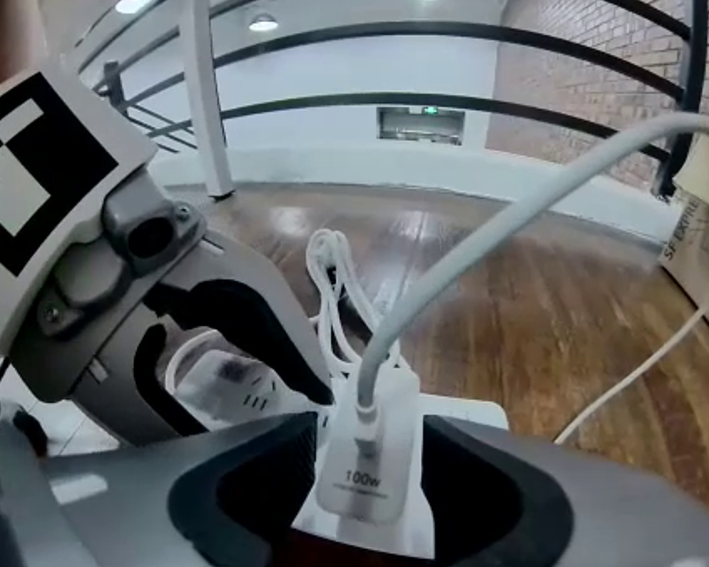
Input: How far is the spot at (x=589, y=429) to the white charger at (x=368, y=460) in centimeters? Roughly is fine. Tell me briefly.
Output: I'd say 17 centimeters.
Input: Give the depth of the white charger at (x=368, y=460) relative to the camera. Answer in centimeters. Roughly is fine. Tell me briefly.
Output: Estimated at 14 centimeters.
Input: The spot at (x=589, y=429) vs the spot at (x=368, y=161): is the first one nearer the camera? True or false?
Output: True.
